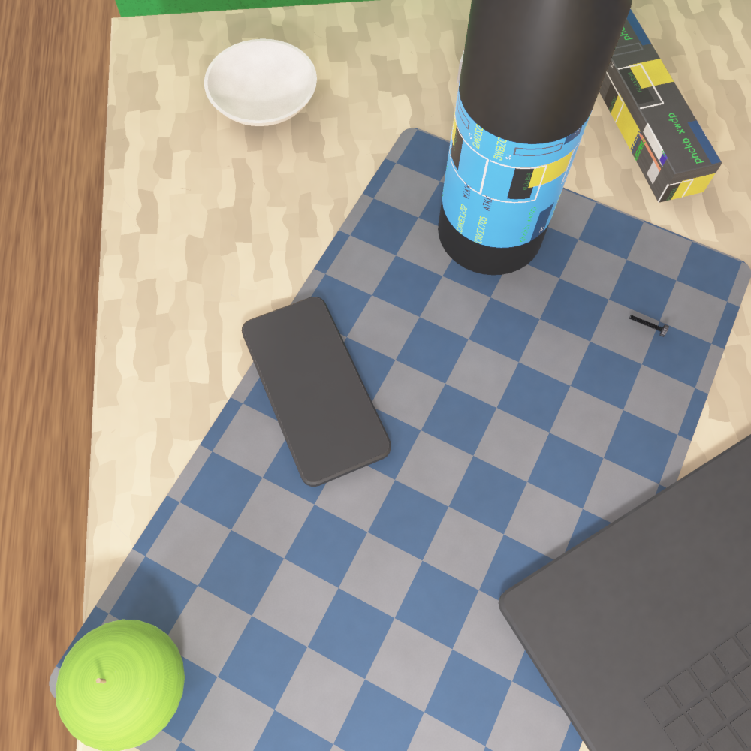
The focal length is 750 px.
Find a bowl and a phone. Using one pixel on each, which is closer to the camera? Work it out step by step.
Bowl: pixel (260, 82), depth ≈ 69.1 cm
Phone: pixel (315, 391), depth ≈ 56.0 cm
Comparison: 56.0 < 69.1
Answer: phone
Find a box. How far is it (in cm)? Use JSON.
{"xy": [656, 119], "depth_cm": 63.3}
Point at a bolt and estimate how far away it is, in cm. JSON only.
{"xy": [651, 325], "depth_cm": 59.0}
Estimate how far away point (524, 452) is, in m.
0.55
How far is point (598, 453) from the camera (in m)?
0.55
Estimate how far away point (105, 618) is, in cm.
50.1
